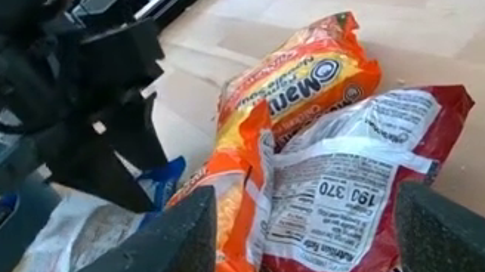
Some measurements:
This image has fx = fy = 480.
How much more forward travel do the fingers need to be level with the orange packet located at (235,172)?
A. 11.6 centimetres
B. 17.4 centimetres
A

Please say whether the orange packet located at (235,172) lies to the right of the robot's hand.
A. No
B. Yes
A

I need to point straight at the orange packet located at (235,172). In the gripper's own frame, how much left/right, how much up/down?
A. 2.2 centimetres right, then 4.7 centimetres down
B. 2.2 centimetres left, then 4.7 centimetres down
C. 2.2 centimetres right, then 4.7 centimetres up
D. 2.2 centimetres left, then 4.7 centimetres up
B

